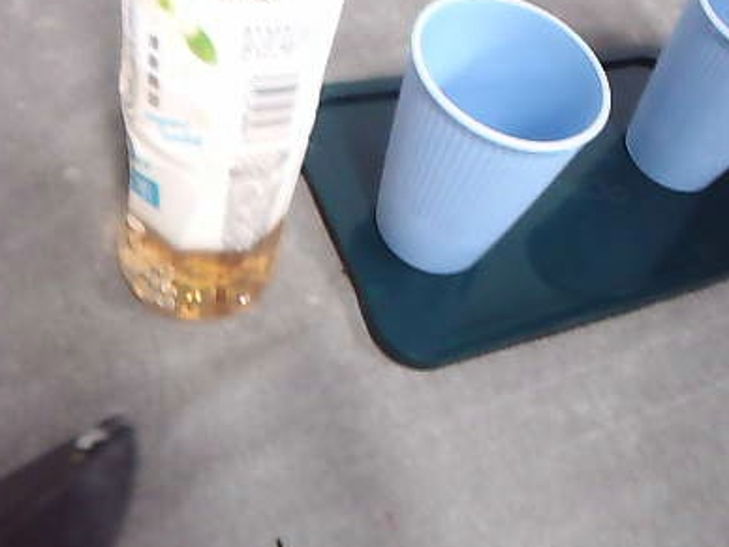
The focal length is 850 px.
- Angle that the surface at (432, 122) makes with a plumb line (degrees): 8
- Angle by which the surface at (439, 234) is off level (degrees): 84
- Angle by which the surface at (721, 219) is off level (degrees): 0
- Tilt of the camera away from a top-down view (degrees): 34
